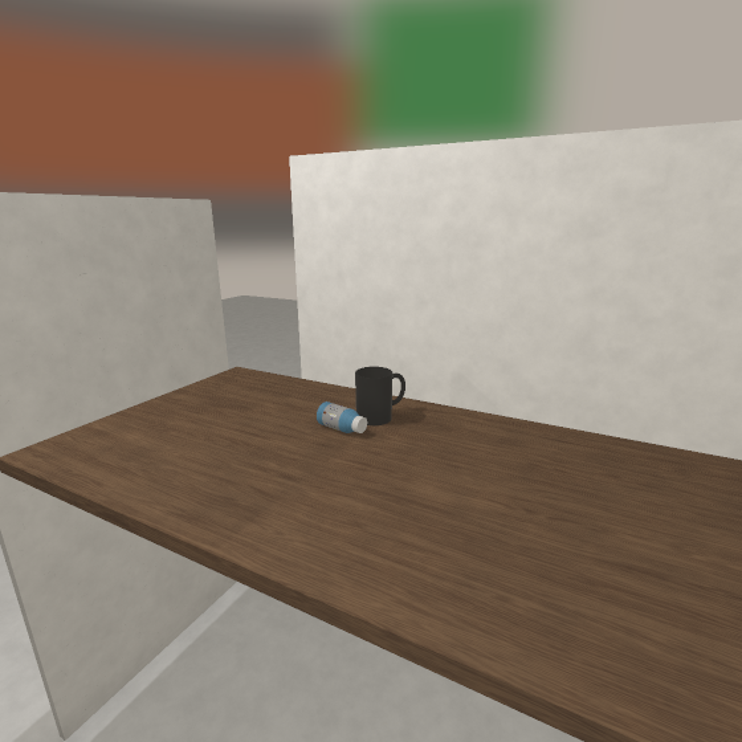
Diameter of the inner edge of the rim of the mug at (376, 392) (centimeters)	7.0 cm
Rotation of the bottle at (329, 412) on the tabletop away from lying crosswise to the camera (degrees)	37 degrees
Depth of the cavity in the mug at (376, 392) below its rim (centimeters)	9.2 cm
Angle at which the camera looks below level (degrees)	18 degrees
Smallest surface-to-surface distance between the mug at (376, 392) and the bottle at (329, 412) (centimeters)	2.0 cm
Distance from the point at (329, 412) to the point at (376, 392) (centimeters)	9.8 cm
